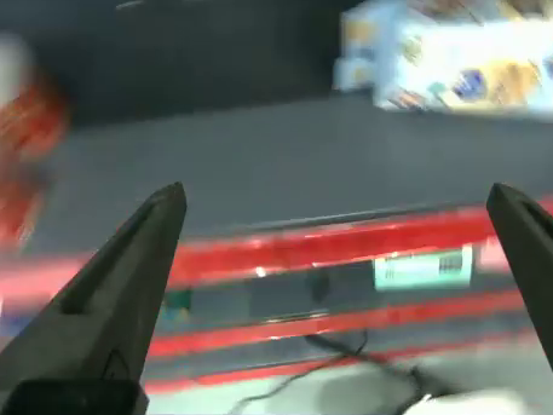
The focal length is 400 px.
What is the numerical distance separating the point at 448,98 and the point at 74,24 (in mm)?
430

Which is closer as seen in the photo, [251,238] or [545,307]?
[545,307]

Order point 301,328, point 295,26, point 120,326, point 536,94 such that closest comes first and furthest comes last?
point 120,326
point 536,94
point 295,26
point 301,328

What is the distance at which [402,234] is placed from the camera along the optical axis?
1.117 ft

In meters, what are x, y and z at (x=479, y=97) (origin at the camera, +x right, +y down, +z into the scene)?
(0.184, -0.100, 0.349)

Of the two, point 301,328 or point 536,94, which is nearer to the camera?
point 536,94

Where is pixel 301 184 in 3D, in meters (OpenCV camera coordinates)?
(0.024, -0.020, 0.362)

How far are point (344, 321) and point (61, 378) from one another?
690 mm

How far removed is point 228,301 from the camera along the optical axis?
746 mm

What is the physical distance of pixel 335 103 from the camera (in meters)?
0.406

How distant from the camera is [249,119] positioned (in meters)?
0.404

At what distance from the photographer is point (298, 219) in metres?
0.344

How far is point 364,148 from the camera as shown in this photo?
0.376 m

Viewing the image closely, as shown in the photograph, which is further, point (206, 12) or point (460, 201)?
point (206, 12)

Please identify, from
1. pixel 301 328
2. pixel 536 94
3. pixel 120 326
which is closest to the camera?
pixel 120 326

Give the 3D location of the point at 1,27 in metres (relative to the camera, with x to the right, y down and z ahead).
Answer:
(-0.319, -0.211, 0.496)

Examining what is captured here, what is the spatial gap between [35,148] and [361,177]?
0.310 meters

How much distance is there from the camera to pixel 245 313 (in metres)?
0.734

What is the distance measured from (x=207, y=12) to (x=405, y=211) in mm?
340

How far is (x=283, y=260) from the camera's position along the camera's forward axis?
0.358 m

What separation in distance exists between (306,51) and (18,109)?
11.04 inches

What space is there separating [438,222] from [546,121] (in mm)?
165

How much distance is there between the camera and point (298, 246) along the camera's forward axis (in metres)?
0.345
